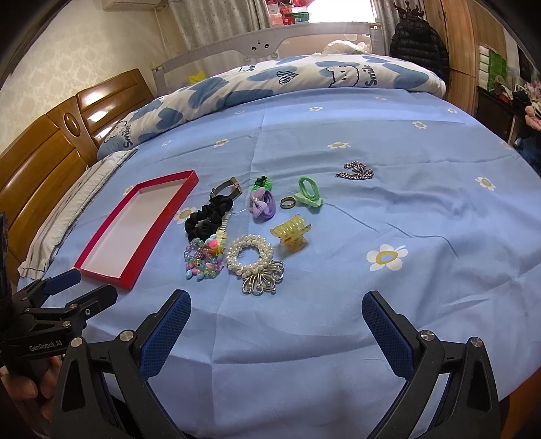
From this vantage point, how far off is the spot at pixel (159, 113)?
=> About 79.6 cm
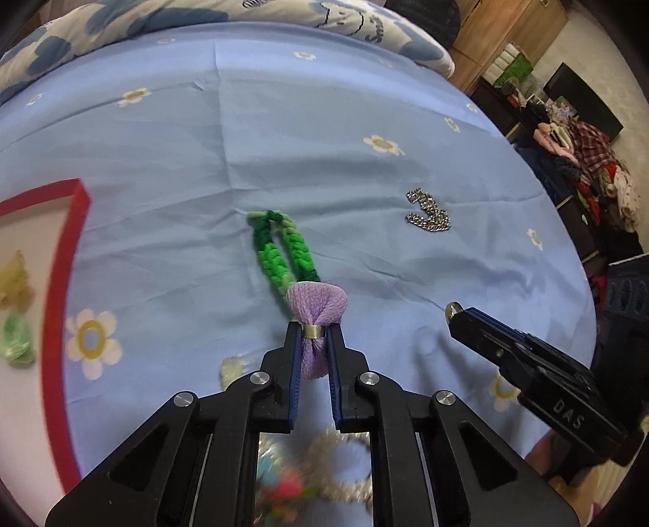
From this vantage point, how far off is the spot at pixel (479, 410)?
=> About 14.6 cm
